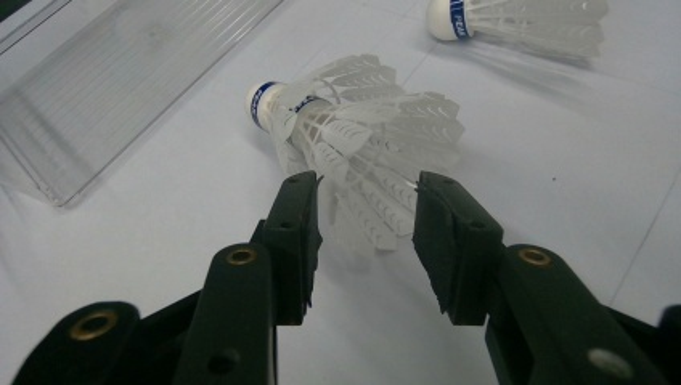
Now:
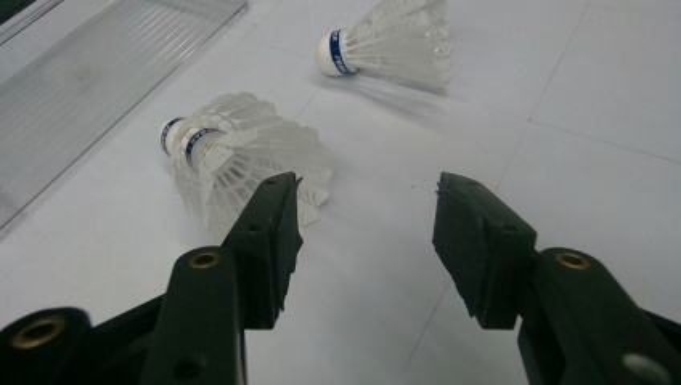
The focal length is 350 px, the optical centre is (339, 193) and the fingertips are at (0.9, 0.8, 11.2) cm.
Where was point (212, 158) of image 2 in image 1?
[336, 134]
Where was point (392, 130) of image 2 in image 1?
[522, 109]
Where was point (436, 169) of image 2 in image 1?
[581, 160]
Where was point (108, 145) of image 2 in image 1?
[183, 108]
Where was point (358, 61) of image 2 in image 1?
[484, 24]
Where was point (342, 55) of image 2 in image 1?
[465, 15]
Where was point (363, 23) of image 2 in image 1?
out of view
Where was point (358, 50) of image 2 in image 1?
[489, 9]
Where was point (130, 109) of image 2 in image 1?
[207, 70]
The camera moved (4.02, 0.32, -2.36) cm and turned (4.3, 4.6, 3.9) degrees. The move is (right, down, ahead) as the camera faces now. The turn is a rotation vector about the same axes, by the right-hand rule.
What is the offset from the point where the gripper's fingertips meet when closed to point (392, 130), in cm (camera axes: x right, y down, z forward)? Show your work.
In image 1: (522, 109)
Lens distortion: small
Without the rotation = (522, 109) rotated by (-4.3, -4.6, -3.9) degrees = (480, 128)
Disparity in x = 480 - 392 = 88 px
Pixels from centre = 480 - 339 = 141 px
Depth = (focal length × move right - pixels from centre × move ahead) / disparity = (350 × 4.02 - 141 × (-2.36)) / 88 = (1407 - (-332.76)) / 88 = 1739.76 / 88 = 19.8 cm
Right of the camera = (x - centre x) × depth / focal length = (392 - 339) × 19.8 / 350 = 3.0 cm
Down from the camera = (y - centre y) × depth / focal length = (130 - 193) × 19.8 / 350 = -3.6 cm
Offset = (right, down, depth) - fingertips = (3.0, -3.6, 19.8) - (0.9, 0.8, 11.2) = (2.1, -4.4, 8.6) cm
Between the fingers? no
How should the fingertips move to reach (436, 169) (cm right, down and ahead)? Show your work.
In image 1: (581, 160)
Lens distortion: small
Without the rotation = (581, 160) rotated by (-4.3, -4.6, -3.9) degrees = (539, 173)
Disparity in x = 539 - 436 = 103 px
Pixels from centre = 539 - 339 = 200 px
Depth = (focal length × move right - pixels from centre × move ahead) / disparity = (350 × 4.02 - 200 × (-2.36)) / 103 = (1407 - (-472)) / 103 = 1879 / 103 = 18.2 cm
Right of the camera = (x - centre x) × depth / focal length = (436 - 339) × 18.2 / 350 = 5.0 cm
Down from the camera = (y - centre y) × depth / focal length = (169 - 193) × 18.2 / 350 = -1.2 cm
Offset = (right, down, depth) - fingertips = (5.0, -1.2, 18.2) - (0.9, 0.8, 11.2) = (4.1, -2.0, 7.0) cm
Between the fingers? no
